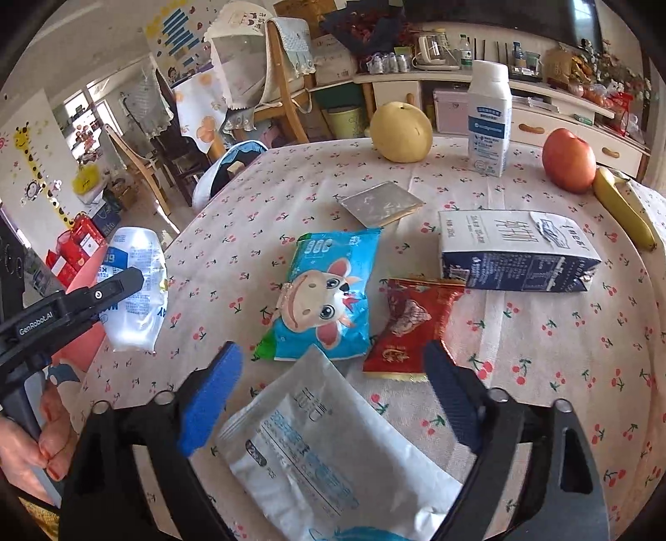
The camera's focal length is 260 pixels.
How much distance separates the camera from the silver foil packet at [381, 204]? A rough figure will do.
Approximately 0.24 meters.
Under 0.061 meters from the camera, the red wrapper at [410, 329]? Reply YES or NO.
NO.
the flattened milk carton at [516, 250] further from lens than the white bottle at [489, 121]
Reply YES or NO.
NO.
For this image, determine the depth of the white packet at [329, 454]. A rough figure will do.
0.11 meters.
Checking: how far is the blue cartoon wrapper at [325, 296] from my camera right now? A rough figure will do.
Maybe 0.16 meters.
